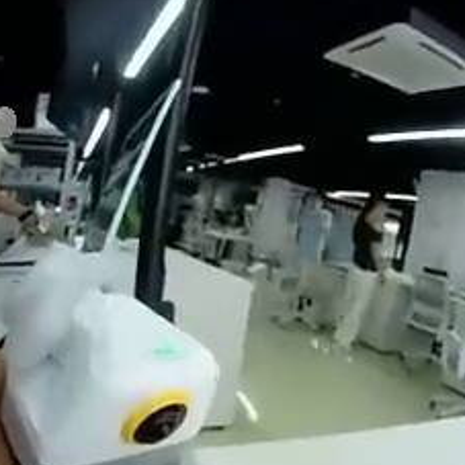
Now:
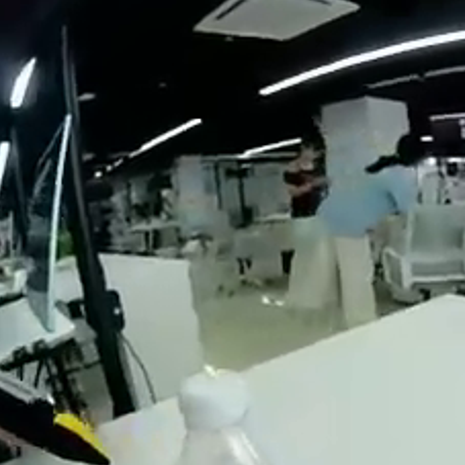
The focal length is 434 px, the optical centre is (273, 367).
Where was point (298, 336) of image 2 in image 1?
[336, 391]
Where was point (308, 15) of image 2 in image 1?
[438, 74]
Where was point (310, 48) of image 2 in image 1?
[429, 108]
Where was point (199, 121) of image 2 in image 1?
[301, 149]
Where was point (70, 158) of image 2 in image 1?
[163, 143]
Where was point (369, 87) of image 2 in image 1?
out of view
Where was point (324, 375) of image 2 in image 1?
out of view
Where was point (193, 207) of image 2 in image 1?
[271, 231]
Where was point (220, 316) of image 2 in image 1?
[266, 346]
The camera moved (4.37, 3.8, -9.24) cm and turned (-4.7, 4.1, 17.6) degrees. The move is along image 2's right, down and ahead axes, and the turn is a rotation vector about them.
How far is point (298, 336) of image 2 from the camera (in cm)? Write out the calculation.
In image 1: (336, 391)
Lens distortion: small
With the camera's turn undone = (336, 391) rotated by (4.7, -4.1, -17.6) degrees = (304, 341)
Parallax in x = 304 - 298 = 6 px, too small to triangulate
Depth ≈ 304.4 cm
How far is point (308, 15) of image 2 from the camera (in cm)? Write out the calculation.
In image 1: (438, 74)
Lens distortion: too large to triangulate
Depth ≈ 248.5 cm
